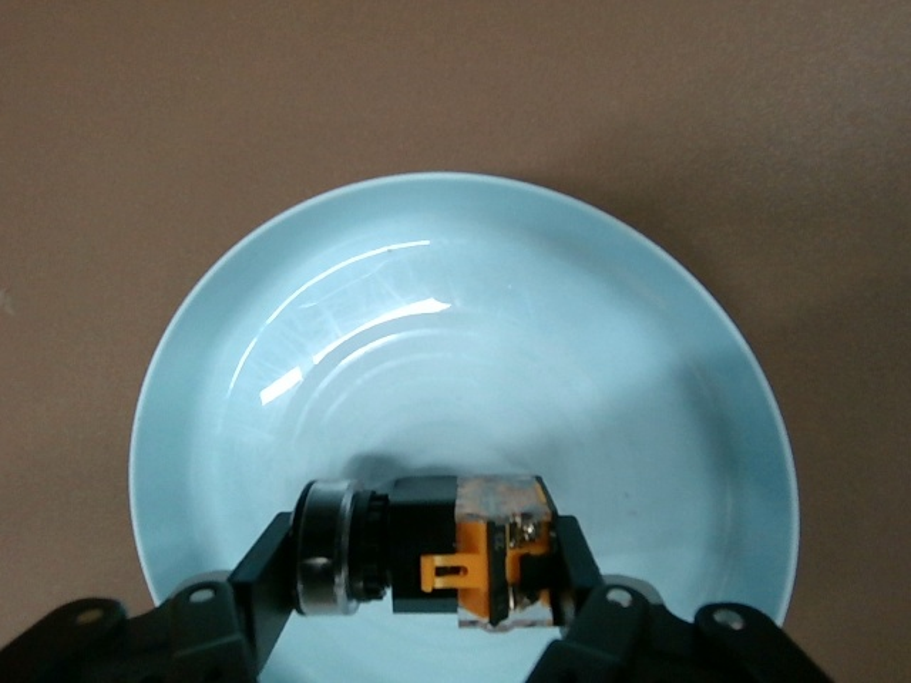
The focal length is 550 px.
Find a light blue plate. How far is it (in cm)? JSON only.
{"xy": [419, 323], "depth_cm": 15.9}
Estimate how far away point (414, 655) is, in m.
0.171
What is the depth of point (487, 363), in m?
0.157
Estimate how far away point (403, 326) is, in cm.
16.0
